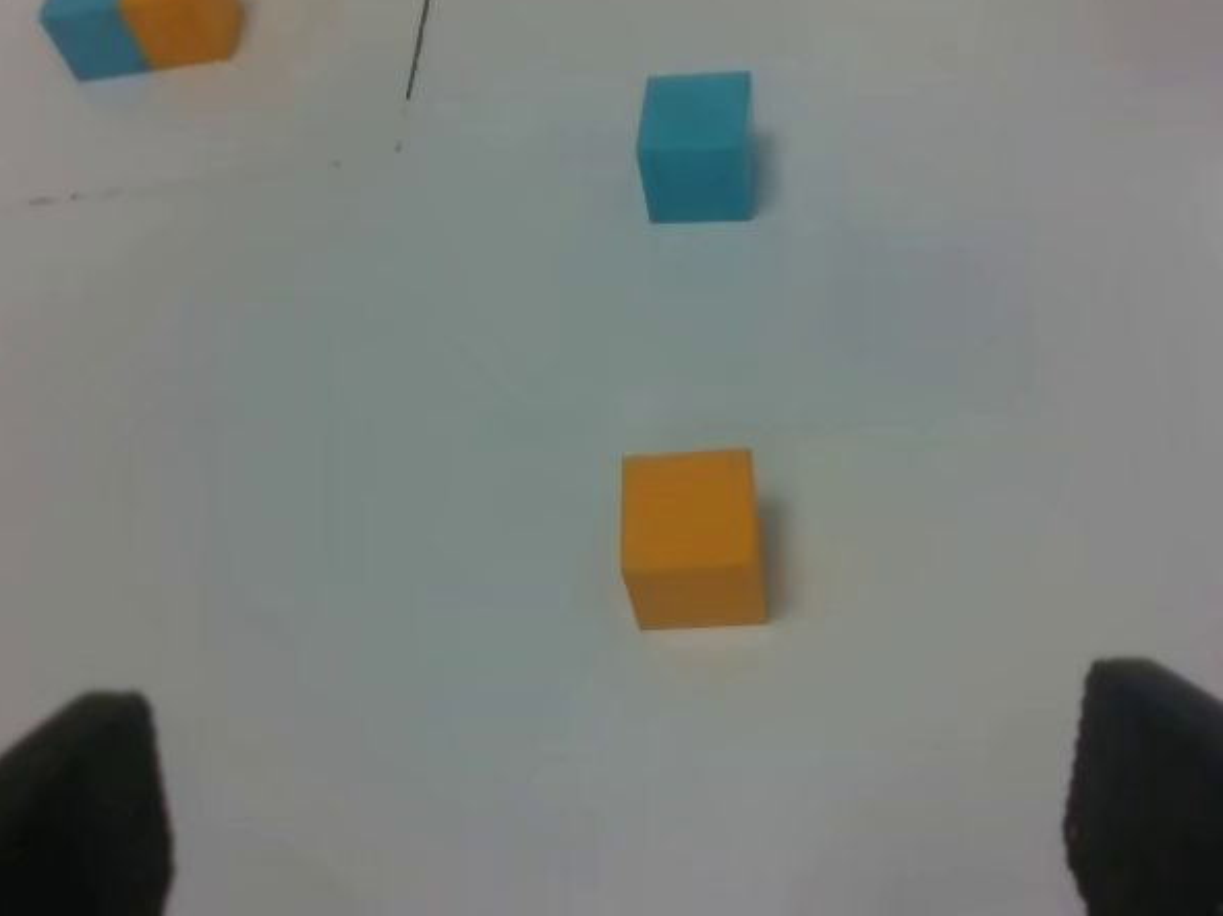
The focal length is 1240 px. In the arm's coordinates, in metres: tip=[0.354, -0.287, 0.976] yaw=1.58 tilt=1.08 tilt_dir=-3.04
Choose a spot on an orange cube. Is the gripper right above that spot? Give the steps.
Orange cube: at (691, 535)
Going straight down, the gripper lands: below the image
Gap right in the image ≈ 0.003 m
Gap up in the image ≈ 0.150 m
Image right, in the arm's axes = (cos(yaw), sin(yaw)) = (cos(1.58), sin(1.58)) = (-0.009, 1.000)
Image up, in the arm's axes = (-sin(yaw), cos(yaw)) = (-1.000, -0.009)
Move = gap right × image right + gap up × image up = 0.003 × (-0.009, 1.000) + 0.150 × (-1.000, -0.009) = (-0.150, 0.002) m
New position = tip + move = (0.354, -0.287) + (-0.150, 0.002) = (0.204, -0.285) m
Length of the move = √((-0.150)² + 0.002²) = 0.150 m
Lined up (within 0.02 m)? 0.150 ≥ 0.02, so no
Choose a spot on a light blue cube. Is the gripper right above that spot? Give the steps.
Light blue cube: at (695, 146)
Going straight down, the gripper lands: below the image
Gap right in the image ≈ 0.017 m
Gap up in the image ≈ 0.313 m
Image right, in the arm's axes = (cos(yaw), sin(yaw)) = (cos(1.58), sin(1.58)) = (-0.009, 1.000)
Image up, in the arm's axes = (-sin(yaw), cos(yaw)) = (-1.000, -0.009)
Move = gap right × image right + gap up × image up = 0.017 × (-0.009, 1.000) + 0.313 × (-1.000, -0.009) = (-0.313, 0.014) m
New position = tip + move = (0.354, -0.287) + (-0.313, 0.014) = (0.041, -0.273) m
Length of the move = √((-0.313)² + 0.014²) = 0.313 m
Lined up (within 0.02 m)? 0.313 ≥ 0.02, so no
